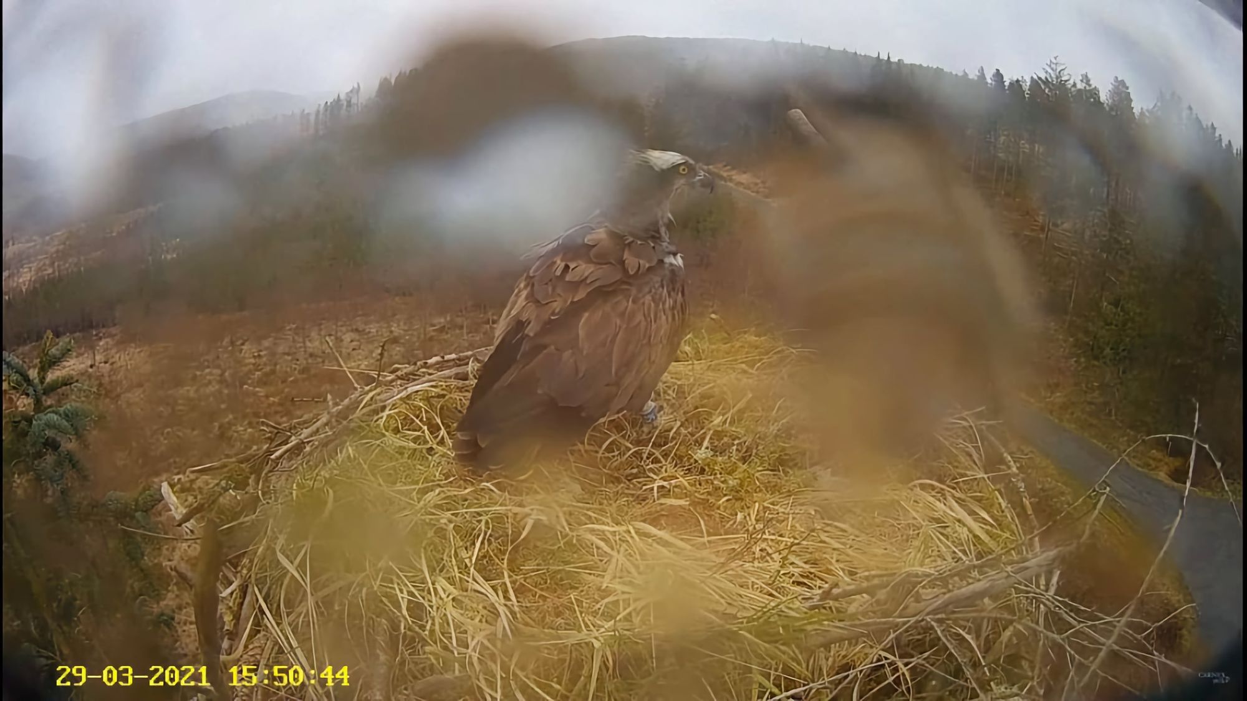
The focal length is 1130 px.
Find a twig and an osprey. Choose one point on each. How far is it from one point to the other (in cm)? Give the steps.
Twig: pixel (944, 600), depth ≈ 139.3 cm
Osprey: pixel (586, 324), depth ≈ 141.1 cm
Difference across the image ≈ 55.7 cm
Depth difference = 141.1 − 139.3 = 1.8 cm
Total distance = √(difference across the image² + depth difference²) = √(55.7² + 1.8²) = 55.7 cm
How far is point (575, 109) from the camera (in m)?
1.430
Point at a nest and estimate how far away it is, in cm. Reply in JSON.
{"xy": [637, 555], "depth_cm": 138.8}
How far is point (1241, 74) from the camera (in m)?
1.614
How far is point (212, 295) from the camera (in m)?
1.447
